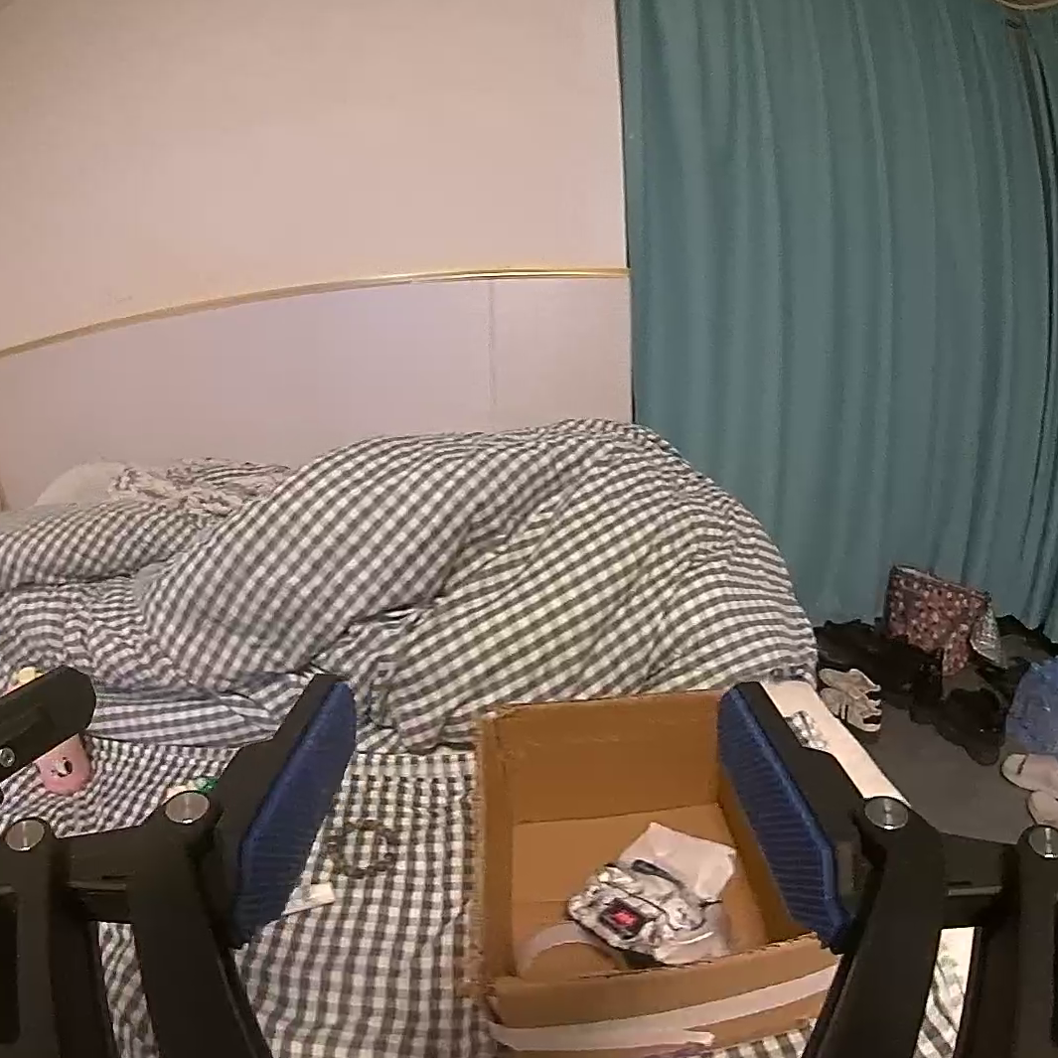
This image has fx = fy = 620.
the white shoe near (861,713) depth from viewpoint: 1.460 meters
